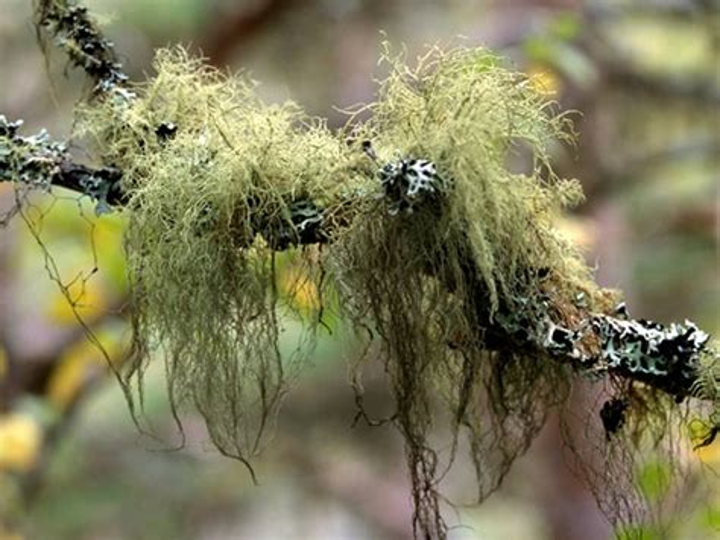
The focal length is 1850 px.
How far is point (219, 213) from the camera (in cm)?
59.8
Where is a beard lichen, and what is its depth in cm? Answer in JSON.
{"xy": [214, 236], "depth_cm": 60.1}
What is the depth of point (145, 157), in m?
0.62
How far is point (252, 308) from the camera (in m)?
0.62
